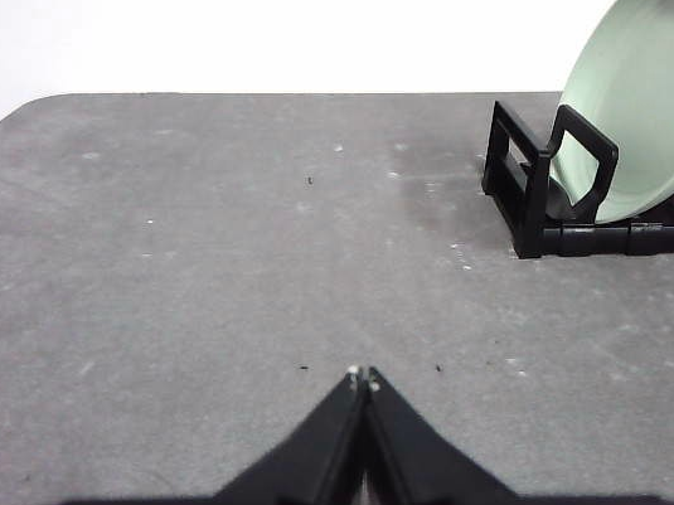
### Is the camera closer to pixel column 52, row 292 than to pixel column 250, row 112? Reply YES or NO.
YES

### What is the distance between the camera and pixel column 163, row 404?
286 mm

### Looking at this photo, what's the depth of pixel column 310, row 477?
82 mm

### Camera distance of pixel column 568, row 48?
747 mm

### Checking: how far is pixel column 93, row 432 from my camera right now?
271 mm

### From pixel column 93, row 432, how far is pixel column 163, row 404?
32 mm

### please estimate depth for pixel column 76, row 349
322 mm

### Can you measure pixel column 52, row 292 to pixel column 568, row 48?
678 mm

